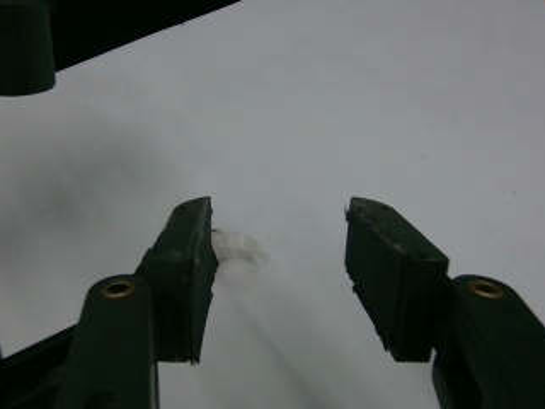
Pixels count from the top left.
Question: Could you estimate how far point (520, 236) is from the camera?
Answer: Approximately 6.7 inches.

Question: Estimate the true distance between point (501, 145) and point (520, 236).
Answer: Approximately 2.4 inches.

Question: Is point (501, 145) or point (511, 34) the nearer one?
Answer: Point (501, 145).

Question: For point (210, 392) and point (295, 220), whose distance to the camera is larger?
Answer: Point (295, 220).

Question: Figure out the depth difference between point (397, 82) and the closer point (160, 370)
Answer: Approximately 4.5 inches.

